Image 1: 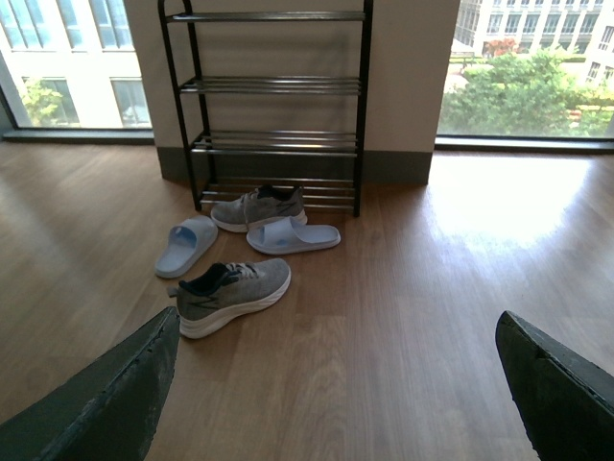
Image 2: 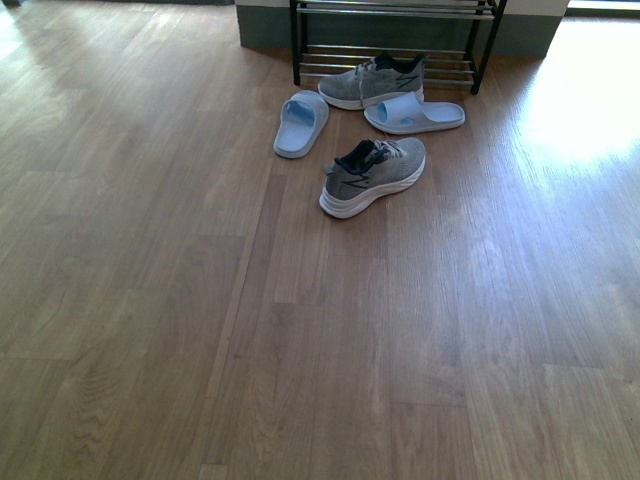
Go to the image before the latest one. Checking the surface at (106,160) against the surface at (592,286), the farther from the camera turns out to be the surface at (106,160).
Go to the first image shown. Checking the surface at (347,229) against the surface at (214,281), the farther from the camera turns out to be the surface at (347,229).
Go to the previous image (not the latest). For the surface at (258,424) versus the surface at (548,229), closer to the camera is the surface at (258,424).
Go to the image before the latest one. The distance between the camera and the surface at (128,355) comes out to 7.8 cm.
